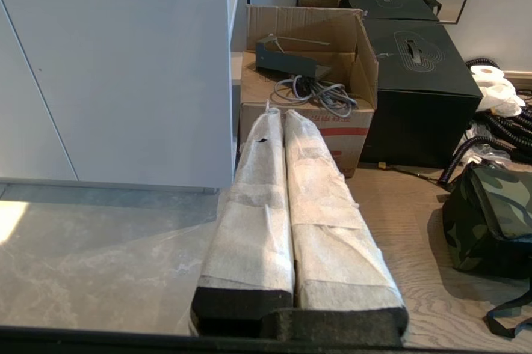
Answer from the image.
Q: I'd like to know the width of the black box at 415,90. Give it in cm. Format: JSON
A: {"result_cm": 23.8}
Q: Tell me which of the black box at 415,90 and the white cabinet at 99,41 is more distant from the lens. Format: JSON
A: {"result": "black box"}
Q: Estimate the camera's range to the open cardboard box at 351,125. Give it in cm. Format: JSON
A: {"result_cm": 90.5}
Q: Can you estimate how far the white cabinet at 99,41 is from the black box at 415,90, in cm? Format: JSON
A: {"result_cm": 69.0}
